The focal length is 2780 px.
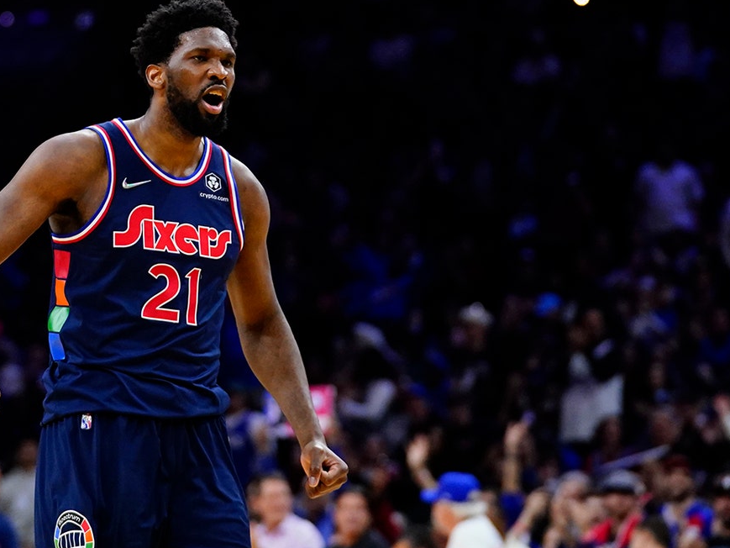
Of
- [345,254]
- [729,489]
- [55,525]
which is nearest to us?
[55,525]

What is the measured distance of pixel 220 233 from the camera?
8.56m

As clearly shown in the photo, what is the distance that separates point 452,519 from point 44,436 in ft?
34.4

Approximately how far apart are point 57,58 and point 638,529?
72.9 ft

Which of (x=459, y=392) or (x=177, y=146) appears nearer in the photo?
(x=177, y=146)

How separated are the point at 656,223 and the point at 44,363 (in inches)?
262

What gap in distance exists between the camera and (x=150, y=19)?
28.7 feet

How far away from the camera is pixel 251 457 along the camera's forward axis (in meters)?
24.5

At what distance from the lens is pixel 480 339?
2687 cm

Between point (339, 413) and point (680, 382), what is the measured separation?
3.63 m

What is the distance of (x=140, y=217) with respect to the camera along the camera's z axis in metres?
8.23

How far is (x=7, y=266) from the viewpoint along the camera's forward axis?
33.3 metres

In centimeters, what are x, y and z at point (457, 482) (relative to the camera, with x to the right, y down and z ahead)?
(61, 138, 1848)

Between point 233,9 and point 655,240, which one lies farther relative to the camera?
point 233,9

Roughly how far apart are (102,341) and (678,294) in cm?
1827

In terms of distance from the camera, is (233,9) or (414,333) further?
(233,9)

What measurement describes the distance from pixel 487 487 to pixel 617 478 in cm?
283

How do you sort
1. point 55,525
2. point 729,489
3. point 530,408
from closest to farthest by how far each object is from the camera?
point 55,525 < point 729,489 < point 530,408

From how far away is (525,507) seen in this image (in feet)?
70.5

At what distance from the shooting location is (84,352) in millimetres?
8116

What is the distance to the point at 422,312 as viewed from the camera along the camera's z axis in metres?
28.7

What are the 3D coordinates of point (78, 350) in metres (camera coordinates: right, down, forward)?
(-0.84, 0.23, 8.14)

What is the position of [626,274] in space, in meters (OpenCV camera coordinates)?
(2.53, 0.00, 26.92)
